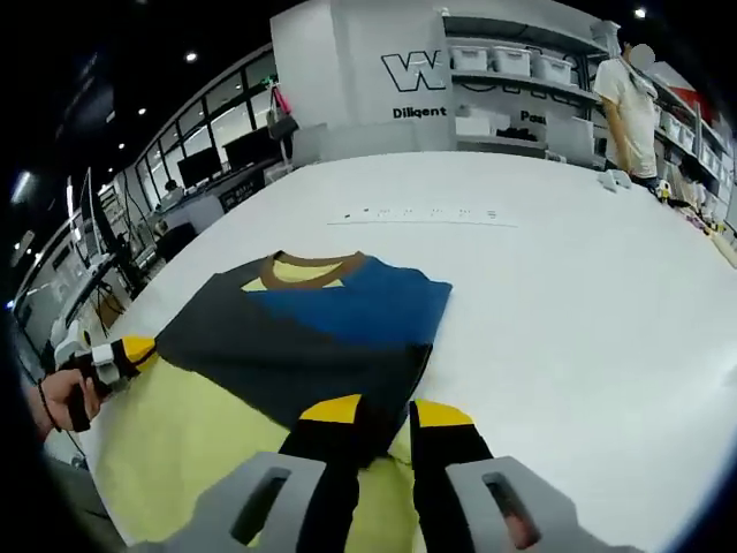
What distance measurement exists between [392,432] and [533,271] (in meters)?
0.208

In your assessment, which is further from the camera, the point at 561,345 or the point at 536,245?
the point at 536,245

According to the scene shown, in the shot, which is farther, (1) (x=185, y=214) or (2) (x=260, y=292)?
(1) (x=185, y=214)

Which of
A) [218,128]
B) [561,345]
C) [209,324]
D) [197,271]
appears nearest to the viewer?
[561,345]

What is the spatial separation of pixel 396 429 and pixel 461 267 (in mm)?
172

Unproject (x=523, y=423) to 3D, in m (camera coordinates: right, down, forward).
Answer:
(0.087, 0.084, 0.117)

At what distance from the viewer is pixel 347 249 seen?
30.5cm

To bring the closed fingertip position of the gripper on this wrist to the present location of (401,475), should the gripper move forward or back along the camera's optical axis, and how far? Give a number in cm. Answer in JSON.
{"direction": "back", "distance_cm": 2.2}

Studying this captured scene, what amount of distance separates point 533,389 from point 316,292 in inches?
8.29

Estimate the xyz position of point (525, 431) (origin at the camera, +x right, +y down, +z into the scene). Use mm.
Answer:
(87, 88, 112)

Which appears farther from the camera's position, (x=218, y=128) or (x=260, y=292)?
(x=218, y=128)

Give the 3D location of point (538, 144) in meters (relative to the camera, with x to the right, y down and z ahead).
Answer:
(1.189, -1.105, 1.345)

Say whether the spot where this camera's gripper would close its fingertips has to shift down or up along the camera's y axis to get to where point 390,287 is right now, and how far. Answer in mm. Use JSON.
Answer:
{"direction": "up", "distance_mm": 56}

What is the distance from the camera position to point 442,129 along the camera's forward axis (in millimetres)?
2005

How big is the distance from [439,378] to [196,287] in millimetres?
374

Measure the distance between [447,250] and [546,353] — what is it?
15.9 cm

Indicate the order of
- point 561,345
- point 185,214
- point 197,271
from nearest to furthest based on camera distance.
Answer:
point 561,345 → point 197,271 → point 185,214

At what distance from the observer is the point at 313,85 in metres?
1.688

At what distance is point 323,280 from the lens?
252mm

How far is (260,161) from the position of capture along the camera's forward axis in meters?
1.943

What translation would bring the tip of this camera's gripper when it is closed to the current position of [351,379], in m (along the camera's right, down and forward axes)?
(-0.032, 0.006, 0.027)

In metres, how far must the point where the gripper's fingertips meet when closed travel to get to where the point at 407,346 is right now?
0.041

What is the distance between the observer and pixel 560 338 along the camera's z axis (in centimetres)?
15.6

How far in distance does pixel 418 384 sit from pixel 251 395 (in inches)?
4.98

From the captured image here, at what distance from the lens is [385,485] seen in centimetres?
10.3

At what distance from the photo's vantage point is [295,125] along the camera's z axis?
6.381 feet

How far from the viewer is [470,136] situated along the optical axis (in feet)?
4.903
